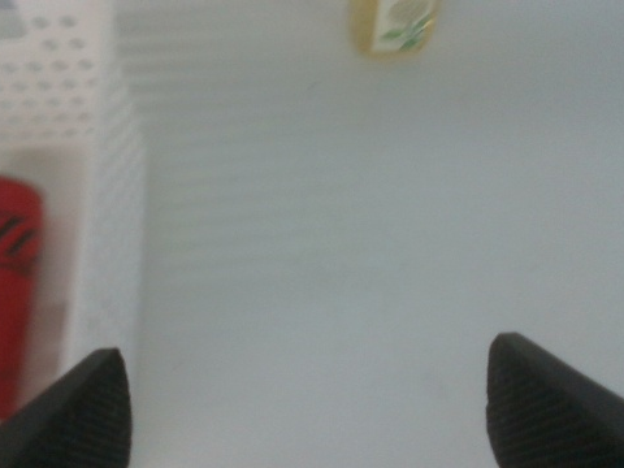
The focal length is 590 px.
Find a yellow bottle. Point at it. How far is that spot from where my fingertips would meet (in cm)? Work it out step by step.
Where the fingertips would meet: at (316, 386), depth ≈ 11.9 cm
Yellow bottle: at (391, 24), depth ≈ 42.5 cm
Ahead = object depth − fingertip depth = 42.5 − 11.9 = 30.6 cm
Right of the fingertips ≈ 6.5 cm
Down from the fingertips ≈ -18.2 cm
Distance = √(ahead² + right² + down²) = √(30.6² + 6.5² + (-18.2)²) = 36.2 cm
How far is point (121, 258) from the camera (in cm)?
31.6
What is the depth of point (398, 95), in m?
0.467
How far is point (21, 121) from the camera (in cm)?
37.6
